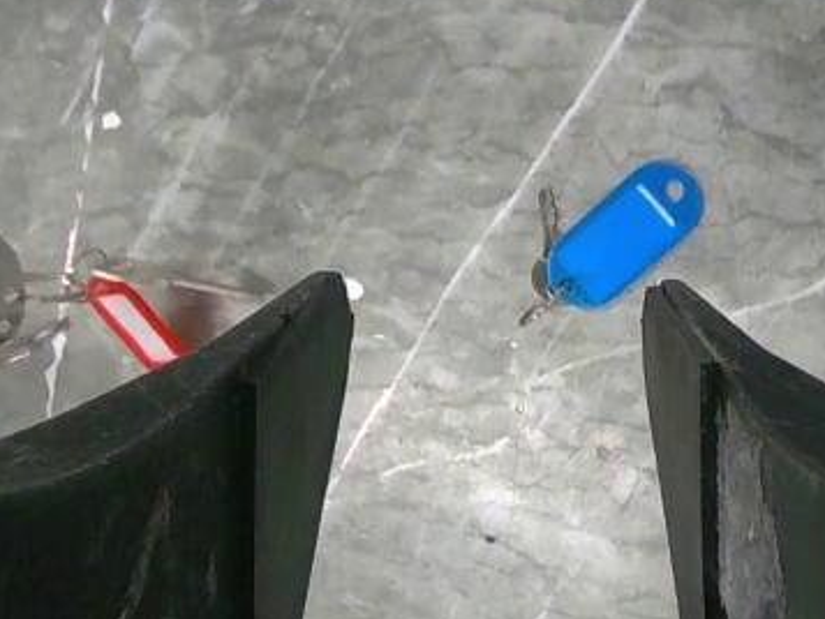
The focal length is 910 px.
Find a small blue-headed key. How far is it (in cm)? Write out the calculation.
Location: (588, 264)
Edge pixels: (541, 257), (701, 213)
Span in pixels = √((701 - 541)² + (257 - 213)²) = 166 px
Actual span ≈ 4.6 cm
Distance = focal length × actual span / span in pixels = 910 × 4.6 / 166 = 25.2 cm
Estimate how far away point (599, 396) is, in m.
0.25
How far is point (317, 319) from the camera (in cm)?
13.0
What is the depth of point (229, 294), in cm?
29.9
